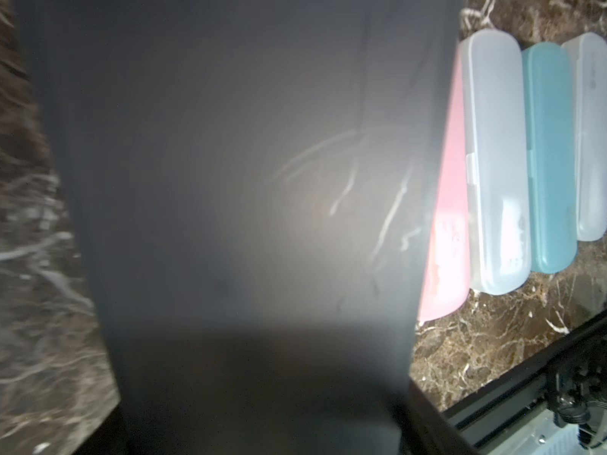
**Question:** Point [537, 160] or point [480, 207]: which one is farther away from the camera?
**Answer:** point [537, 160]

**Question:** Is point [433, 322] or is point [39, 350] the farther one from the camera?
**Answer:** point [433, 322]

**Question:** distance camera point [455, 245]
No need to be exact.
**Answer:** 22 cm

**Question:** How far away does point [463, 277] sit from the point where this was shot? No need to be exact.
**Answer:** 23 cm

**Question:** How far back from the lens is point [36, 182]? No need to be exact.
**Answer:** 11 cm

